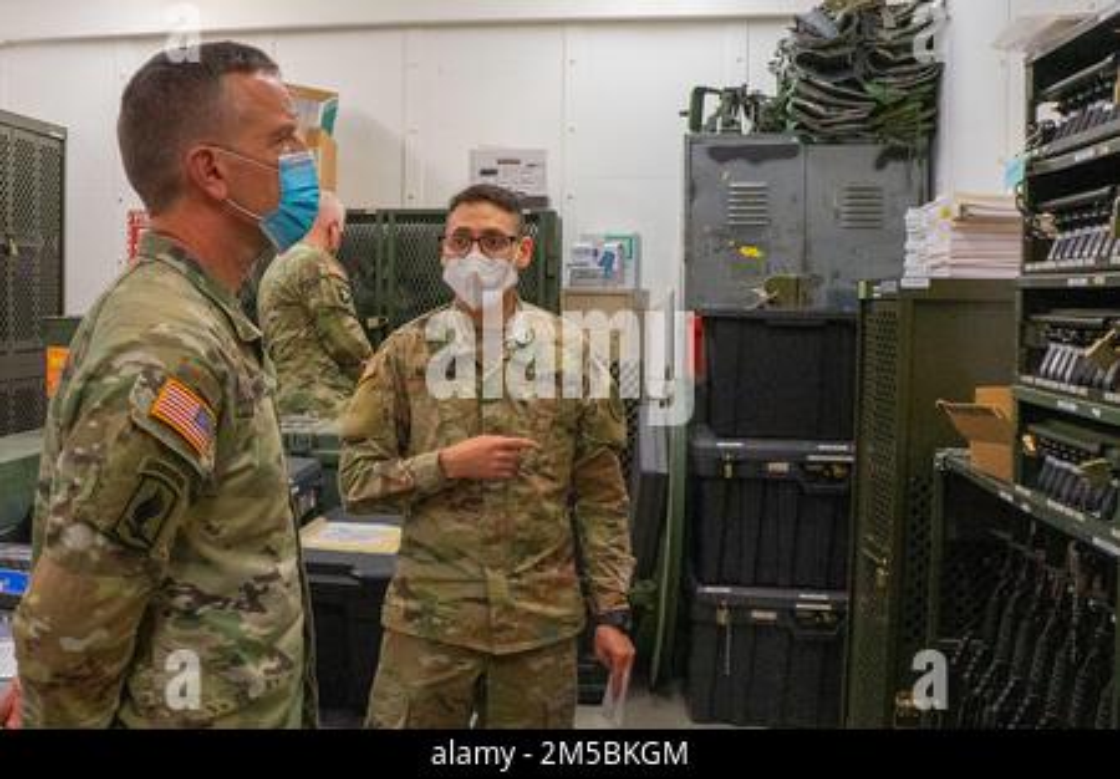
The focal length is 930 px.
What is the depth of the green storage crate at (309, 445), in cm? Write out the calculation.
Endpoints: (321, 418), (321, 510)
Real size ≈ 30.3 cm
Apparent size = 510 − 418 = 92 px
Distance from the camera = focal length × real size ÷ apparent size = 930 × 30.3 ÷ 92 = 306.3 cm
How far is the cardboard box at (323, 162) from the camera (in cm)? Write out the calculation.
Endpoints: (311, 128), (335, 191)
Real size ≈ 32.8 cm
Apparent size = √((335 − 311)² + (191 − 128)²) = 67 px
Distance from the camera = focal length × real size ÷ apparent size = 930 × 32.8 ÷ 67 = 455.3 cm
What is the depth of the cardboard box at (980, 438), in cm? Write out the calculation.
Endpoints: (994, 385), (995, 478)
Real size ≈ 19.6 cm
Apparent size = √((995 − 994)² + (478 − 385)²) = 93 px
Distance from the camera = focal length × real size ÷ apparent size = 930 × 19.6 ÷ 93 = 196.0 cm
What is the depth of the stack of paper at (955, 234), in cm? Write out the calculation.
Endpoints: (904, 239), (1022, 239)
Real size ≈ 28.4 cm
Apparent size = 1022 − 904 = 118 px
Distance from the camera = focal length × real size ÷ apparent size = 930 × 28.4 ÷ 118 = 223.8 cm
